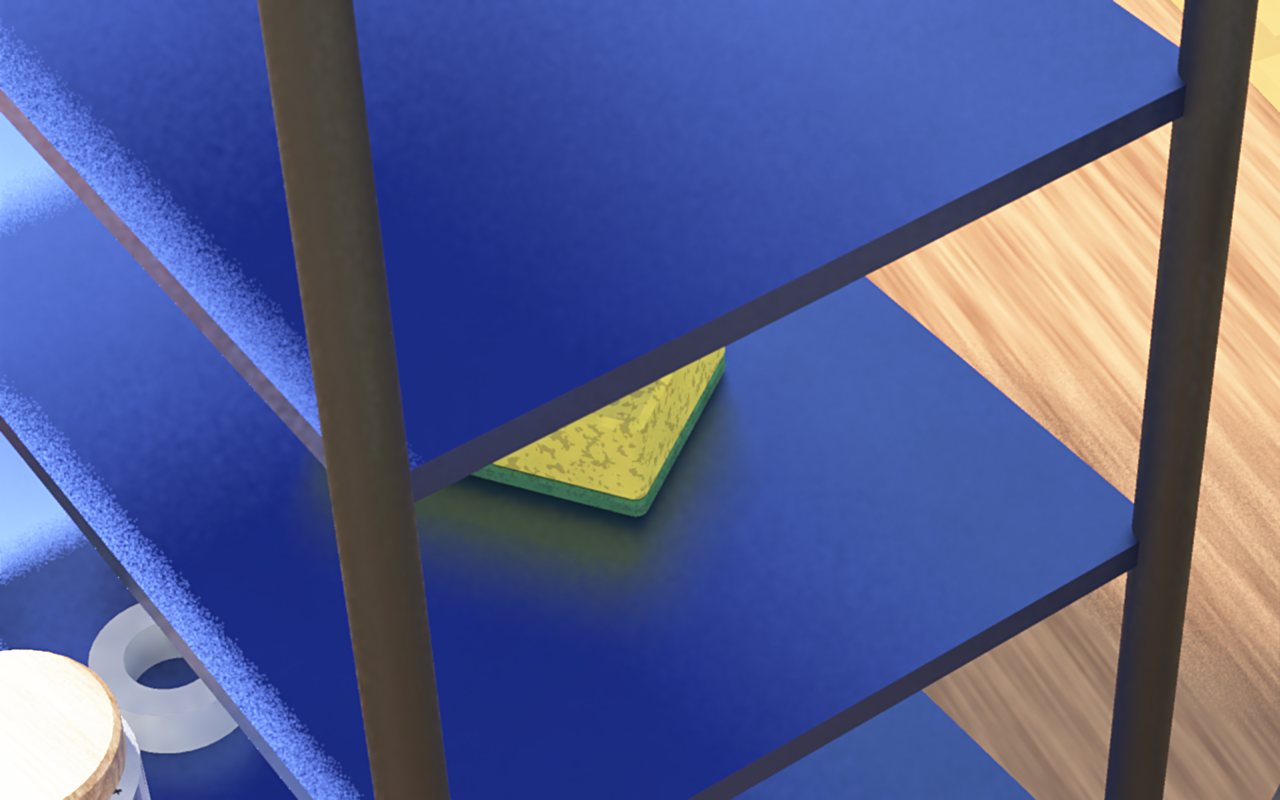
Please tell me the depth of the spot at pixel (899, 718) as seen from the camera. Roughly is fine.

The camera is 42 inches from the spot at pixel (899, 718).

Say the depth of the spot at pixel (671, 236). Roughly is fine.

About 29 inches.

Check whether the distance from the camera to the spot at pixel (22, 265) is below 20 inches. Reply YES or NO.

NO.

How distant is the spot at pixel (171, 677) from the spot at pixel (22, 265)? Roughly is fine.

Straight line: 7 inches.

Tell me which of the spot at pixel (798, 140) and the spot at pixel (38, 670) is more distant from the lens.

The spot at pixel (38, 670) sits farther back.

Please report the distance between the lens and the spot at pixel (166, 708). Roughly is fine.

Estimated at 41 inches.

What's the range from the camera to the spot at pixel (171, 677)? Roughly is fine.

Depth: 43 inches.

